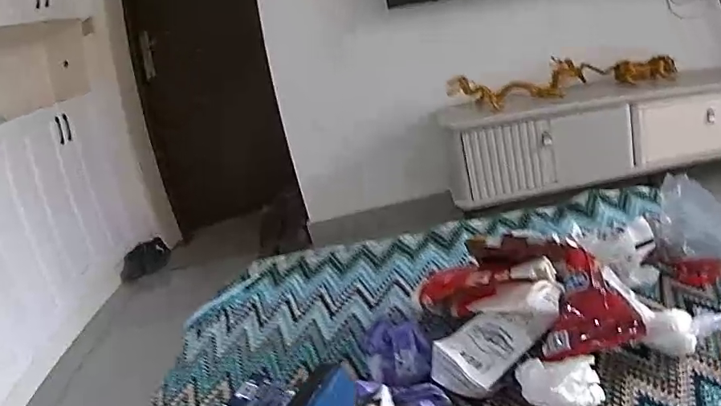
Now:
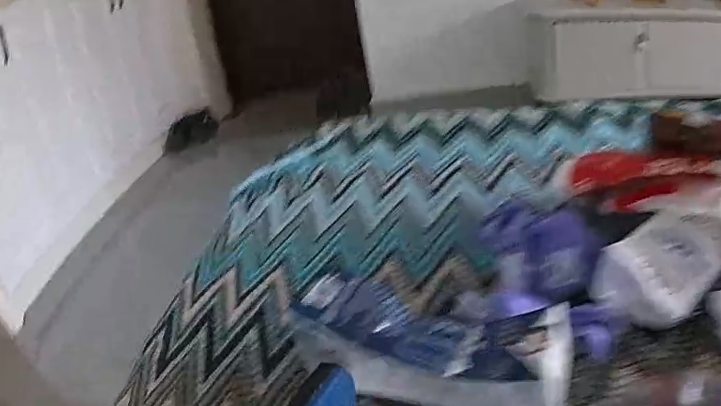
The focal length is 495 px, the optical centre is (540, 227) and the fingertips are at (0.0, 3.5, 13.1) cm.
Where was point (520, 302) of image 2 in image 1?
[370, 387]
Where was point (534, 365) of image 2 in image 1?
out of view
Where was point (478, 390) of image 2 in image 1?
out of view
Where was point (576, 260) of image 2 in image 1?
[416, 355]
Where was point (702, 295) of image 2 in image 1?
[509, 369]
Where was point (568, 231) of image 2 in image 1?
[407, 335]
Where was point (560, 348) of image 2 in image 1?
out of view
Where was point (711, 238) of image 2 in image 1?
[519, 326]
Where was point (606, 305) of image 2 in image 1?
[440, 384]
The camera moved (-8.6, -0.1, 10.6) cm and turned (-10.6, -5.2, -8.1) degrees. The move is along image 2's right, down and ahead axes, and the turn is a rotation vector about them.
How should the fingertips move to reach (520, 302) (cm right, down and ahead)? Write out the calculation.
Match in image 1: (370, 387)
Lens distortion: too large to triangulate
Depth ~ 23.4 cm
Right of the camera = (x - centre x) * depth / focal length = (520 - 540) * 23.4 / 495 = -0.9 cm
Down from the camera = (y - centre y) * depth / focal length = (302 - 227) * 23.4 / 495 = 3.5 cm
Offset = (right, down, depth) - fingertips = (-0.9, 3.5, 23.4) - (0.0, 3.5, 13.1) = (-0.9, 0.0, 10.3) cm
Between the fingers? no
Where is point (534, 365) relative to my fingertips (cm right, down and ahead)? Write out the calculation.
Match in image 1: out of view, so can't triangulate
Depth ~ 18.6 cm
Right of the camera = (x - centre x) * depth / focal length = (534 - 540) * 18.6 / 495 = -0.2 cm
Down from the camera = (y - centre y) * depth / focal length = (365 - 227) * 18.6 / 495 = 5.2 cm
Offset = (right, down, depth) - fingertips = (-0.2, 5.2, 18.6) - (0.0, 3.5, 13.1) = (-0.2, 1.7, 5.5) cm
Between the fingers? no
